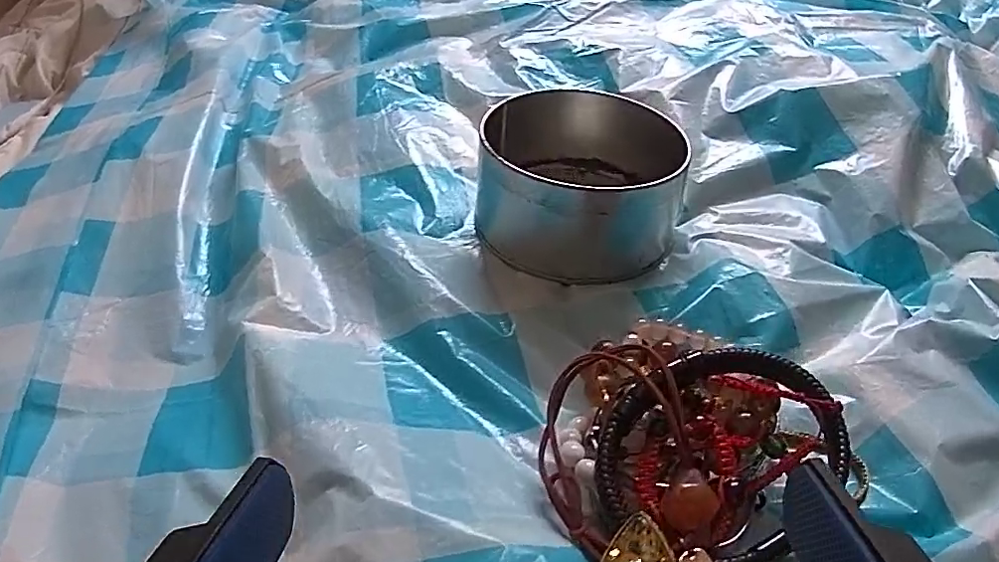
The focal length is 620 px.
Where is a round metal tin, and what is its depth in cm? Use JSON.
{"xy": [584, 199], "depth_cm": 24.5}
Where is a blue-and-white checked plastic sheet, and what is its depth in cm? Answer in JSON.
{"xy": [242, 283], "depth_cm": 26.3}
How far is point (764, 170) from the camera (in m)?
0.33
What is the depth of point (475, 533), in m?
0.16
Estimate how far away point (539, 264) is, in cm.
27.3
